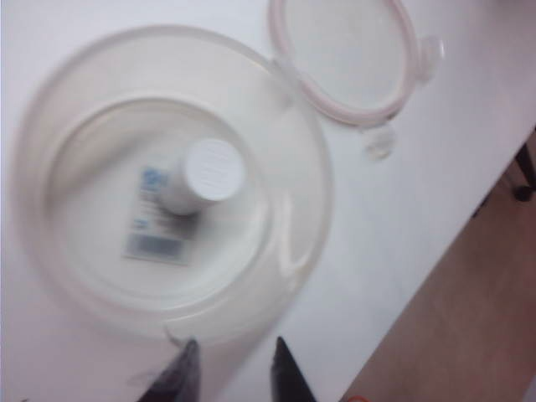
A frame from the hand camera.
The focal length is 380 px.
right of the claw: the lid @ (350, 54)?
1. No
2. Yes
2.
how far up or down should you move the gripper, in its own frame, to line up on the lid @ (350, 54)?
1. up by 3.1 centimetres
2. down by 3.1 centimetres
1.
What's the remaining forward stroke to the lid @ (350, 54)?
1. 6.6 centimetres
2. 29.0 centimetres
3. 60.8 centimetres
4. 13.8 centimetres
2.
